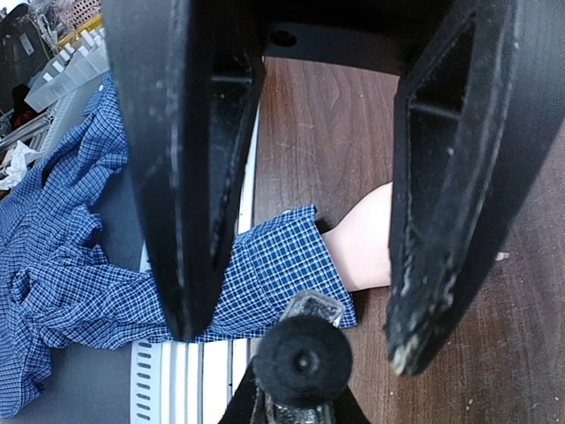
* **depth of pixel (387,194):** 243 mm
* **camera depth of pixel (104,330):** 246 mm
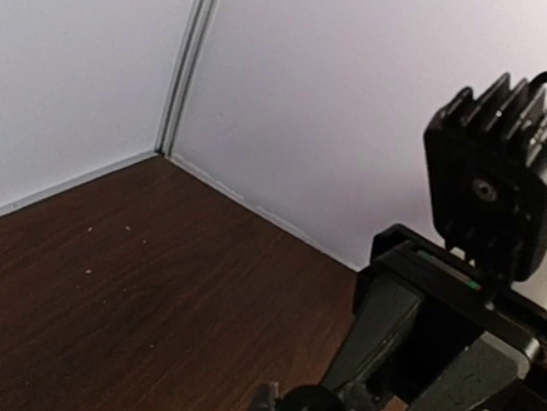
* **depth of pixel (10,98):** 488 mm
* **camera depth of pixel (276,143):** 761 mm
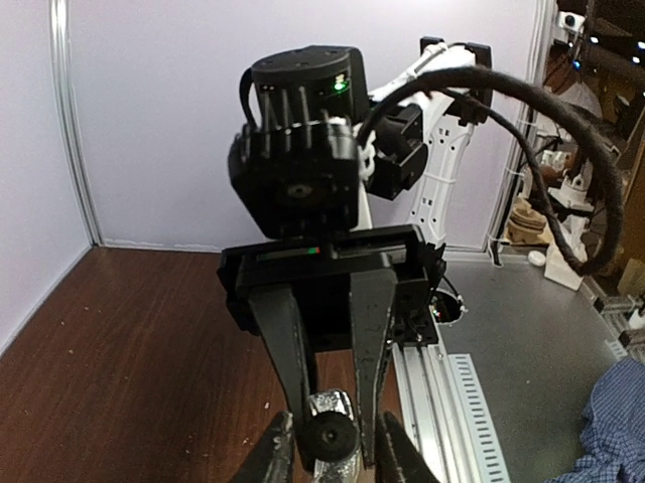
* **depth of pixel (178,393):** 420 mm
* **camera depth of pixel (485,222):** 747 mm
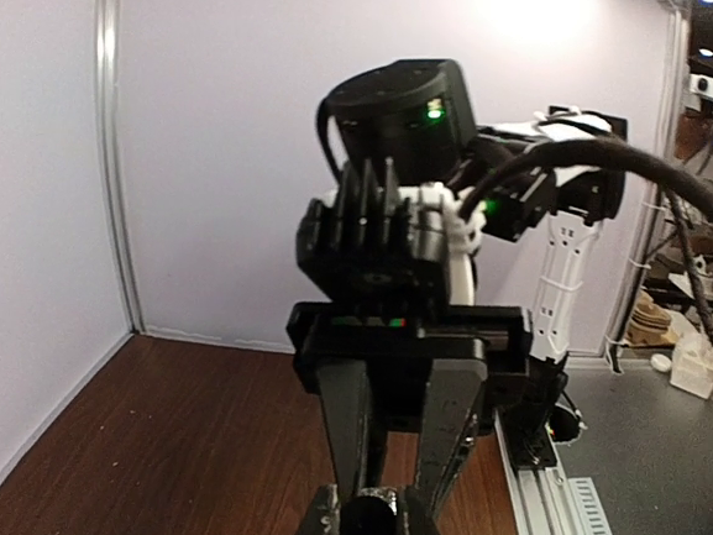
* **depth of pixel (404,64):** 193 mm
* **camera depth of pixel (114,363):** 686 mm
